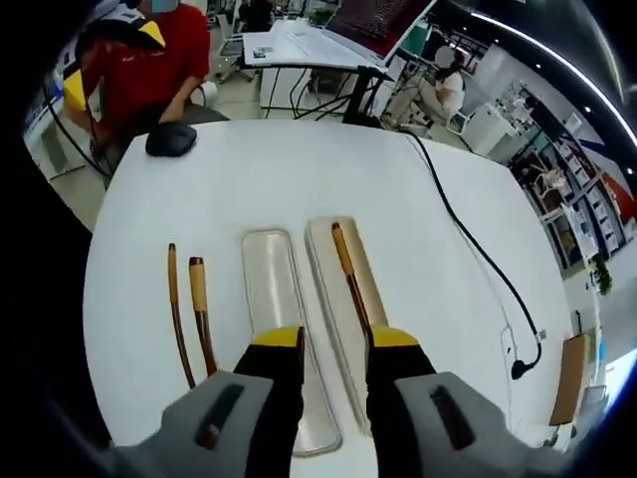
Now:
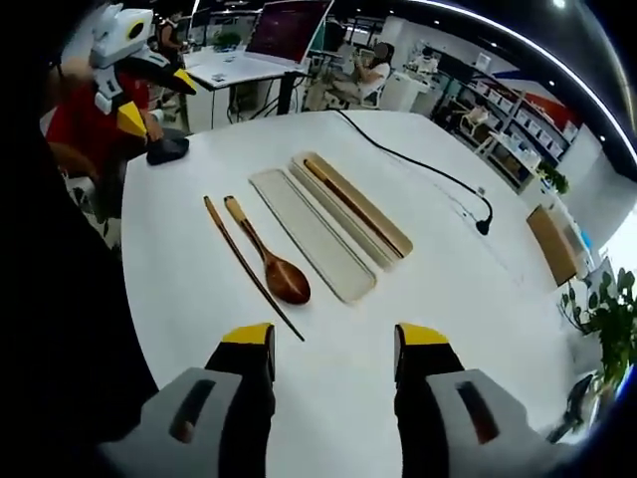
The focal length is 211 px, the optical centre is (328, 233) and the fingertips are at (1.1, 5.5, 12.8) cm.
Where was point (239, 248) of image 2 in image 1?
[186, 344]
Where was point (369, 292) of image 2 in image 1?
[328, 453]
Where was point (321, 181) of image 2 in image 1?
[344, 273]
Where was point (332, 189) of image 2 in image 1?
[352, 292]
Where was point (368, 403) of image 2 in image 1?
out of view
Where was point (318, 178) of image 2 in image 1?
[342, 266]
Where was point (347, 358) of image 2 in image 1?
out of view
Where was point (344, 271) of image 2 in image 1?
[308, 412]
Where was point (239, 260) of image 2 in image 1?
[181, 358]
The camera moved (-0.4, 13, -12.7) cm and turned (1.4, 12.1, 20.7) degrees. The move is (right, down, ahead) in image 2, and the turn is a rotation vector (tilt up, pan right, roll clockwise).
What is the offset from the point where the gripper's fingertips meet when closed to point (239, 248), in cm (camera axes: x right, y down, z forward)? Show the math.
Match in image 1: (186, 344)
Lens distortion: too large to triangulate
Estimated depth ≈ 23.9 cm
Right of the camera ≈ -10.8 cm
Down from the camera ≈ 1.8 cm
From the fingertips = (right, down, depth) - fingertips = (-10.8, 1.8, 23.9) - (1.1, 5.5, 12.8) = (-11.9, -3.7, 11.1) cm
Would the fingertips close on that exact spot? no
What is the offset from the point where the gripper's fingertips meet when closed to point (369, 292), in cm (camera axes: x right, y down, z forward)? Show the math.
Match in image 1: (328, 453)
Lens distortion: too large to triangulate
Estimated depth ≈ 24.4 cm
Right of the camera ≈ 4.9 cm
Down from the camera ≈ 7.0 cm
From the fingertips = (right, down, depth) - fingertips = (4.9, 7.0, 24.4) - (1.1, 5.5, 12.8) = (3.8, 1.5, 11.6) cm
Would the fingertips close on that exact spot? no
